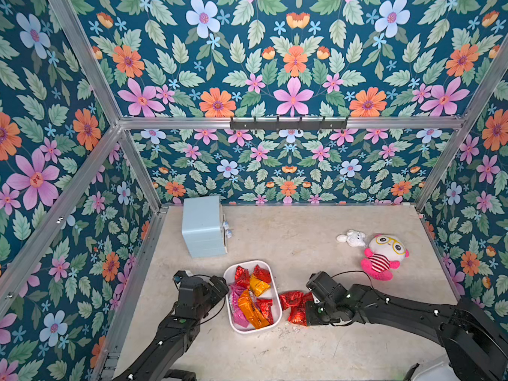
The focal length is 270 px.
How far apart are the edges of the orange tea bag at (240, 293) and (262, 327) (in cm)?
12.0
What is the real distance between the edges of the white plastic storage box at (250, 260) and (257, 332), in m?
0.252
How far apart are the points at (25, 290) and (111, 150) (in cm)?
51.7
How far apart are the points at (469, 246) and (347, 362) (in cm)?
59.5
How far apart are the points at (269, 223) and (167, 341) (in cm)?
68.3
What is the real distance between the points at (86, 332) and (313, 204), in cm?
96.0
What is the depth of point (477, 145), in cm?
91.8
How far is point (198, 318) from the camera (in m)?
0.678
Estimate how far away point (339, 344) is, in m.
0.854
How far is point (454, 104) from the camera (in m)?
0.917
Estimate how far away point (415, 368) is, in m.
0.671
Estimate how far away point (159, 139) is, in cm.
101.4
